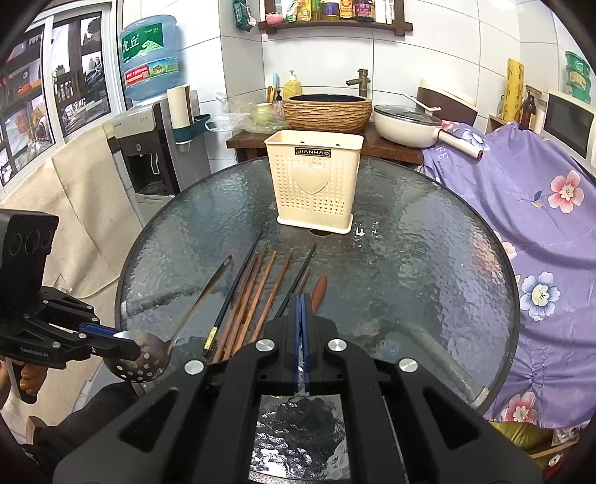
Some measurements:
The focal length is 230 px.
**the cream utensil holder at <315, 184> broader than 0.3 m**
no

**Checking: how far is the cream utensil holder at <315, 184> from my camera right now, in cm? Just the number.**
34.8

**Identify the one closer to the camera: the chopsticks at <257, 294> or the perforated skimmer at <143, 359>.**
perforated skimmer

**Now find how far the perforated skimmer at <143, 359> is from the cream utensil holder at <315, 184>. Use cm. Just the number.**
31.9

